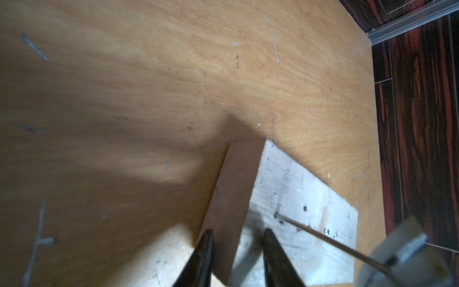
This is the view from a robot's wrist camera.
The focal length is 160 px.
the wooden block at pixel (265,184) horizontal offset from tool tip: right by 2.0 centimetres
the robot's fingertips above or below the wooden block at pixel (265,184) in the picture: below
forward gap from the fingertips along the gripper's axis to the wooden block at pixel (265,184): 1.8 centimetres
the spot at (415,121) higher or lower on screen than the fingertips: higher
